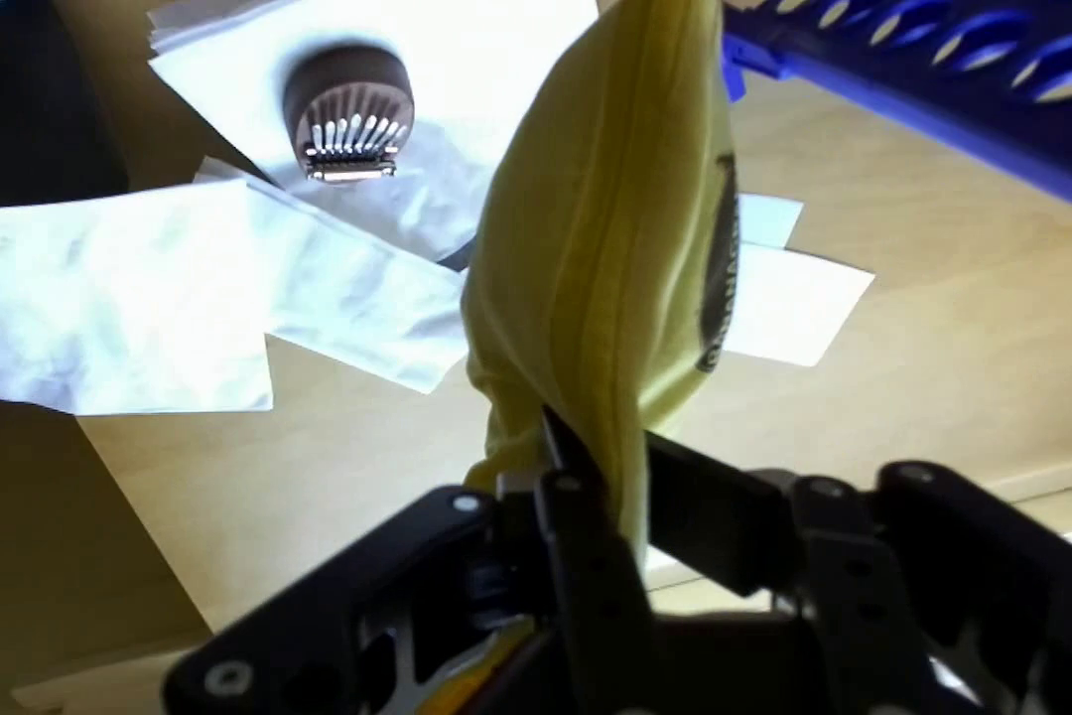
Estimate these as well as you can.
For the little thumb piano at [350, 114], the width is 5.1 cm.
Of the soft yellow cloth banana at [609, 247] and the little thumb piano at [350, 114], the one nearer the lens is the soft yellow cloth banana.
